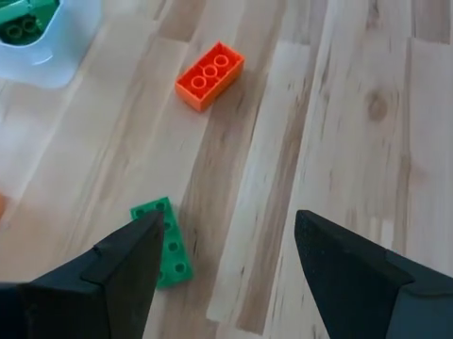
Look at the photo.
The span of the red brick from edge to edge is 1.5 inches.
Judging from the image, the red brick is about 2.7 inches long.
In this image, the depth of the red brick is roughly 10.9 inches.
